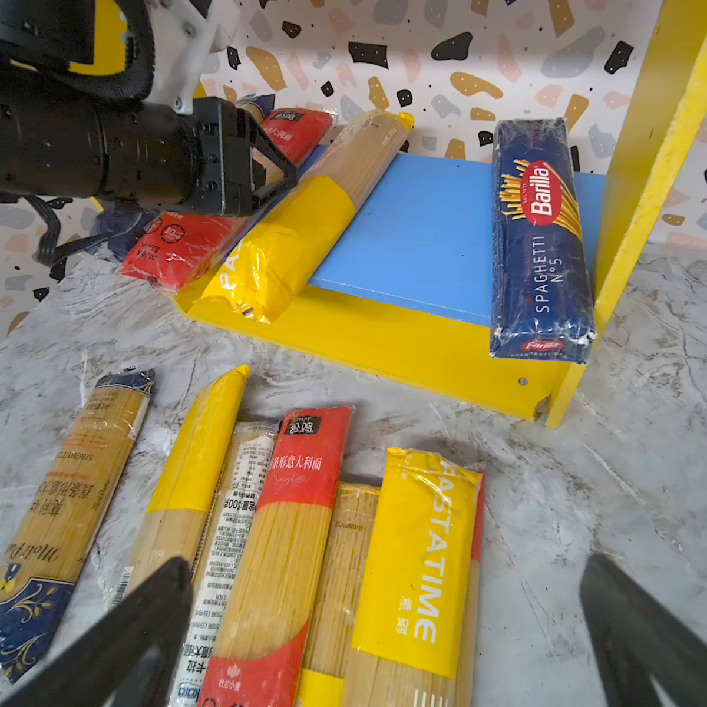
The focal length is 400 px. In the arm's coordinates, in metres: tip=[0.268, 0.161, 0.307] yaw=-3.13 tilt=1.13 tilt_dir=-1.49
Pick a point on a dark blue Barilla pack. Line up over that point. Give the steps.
Dark blue Barilla pack: pixel (543, 322)
Where the gripper would land: (432, 641)
Gap right in the image ≈ 0.092 m
Gap up in the image ≈ 0.154 m
Image right, in the arm's axes = (cos(yaw), sin(yaw)) = (cos(-3.13), sin(-3.13)) = (-1.000, -0.012)
Image up, in the arm's axes = (-sin(yaw), cos(yaw)) = (0.012, -1.000)
Move = gap right × image right + gap up × image up = 0.092 × (-1.000, -0.012) + 0.154 × (0.012, -1.000) = (-0.090, -0.155) m
New position = tip + move = (0.268, 0.161) + (-0.090, -0.155) = (0.178, 0.006) m
Distance to move = √((-0.090)² + (-0.155)²) = 0.179 m
Lined up before moving (within 0.02 m)? 0.179 ≥ 0.02, so no
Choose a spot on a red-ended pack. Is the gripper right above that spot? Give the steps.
Red-ended pack: pixel (185, 244)
Where the gripper would land: (432, 641)
Gap right in the image ≈ -0.200 m
Gap up in the image ≈ 0.282 m
Image right, in the arm's axes = (cos(yaw), sin(yaw)) = (cos(-3.13), sin(-3.13)) = (-1.000, -0.012)
Image up, in the arm's axes = (-sin(yaw), cos(yaw)) = (0.012, -1.000)
Move = gap right × image right + gap up × image up = -0.200 × (-1.000, -0.012) + 0.282 × (0.012, -1.000) = (0.203, -0.280) m
New position = tip + move = (0.268, 0.161) + (0.203, -0.280) = (0.471, -0.119) m
Distance to move = √(0.203² + (-0.280)²) = 0.346 m
Lined up (within 0.02 m)? 0.346 ≥ 0.02, so no
